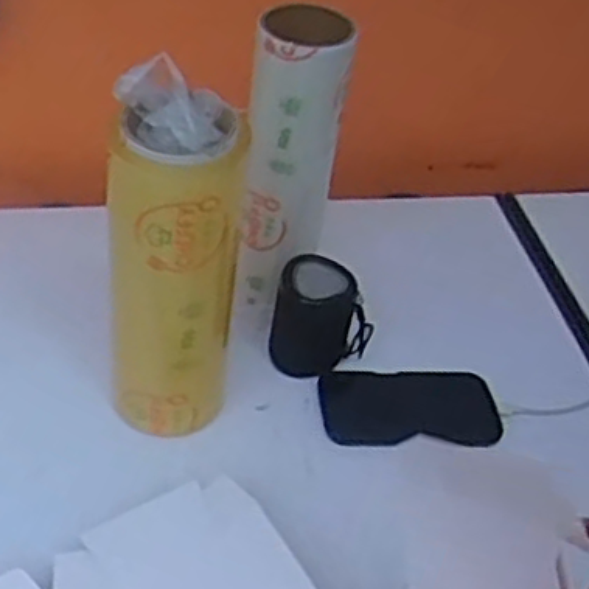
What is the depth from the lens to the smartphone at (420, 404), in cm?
84.2
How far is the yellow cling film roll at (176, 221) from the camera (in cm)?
69.9
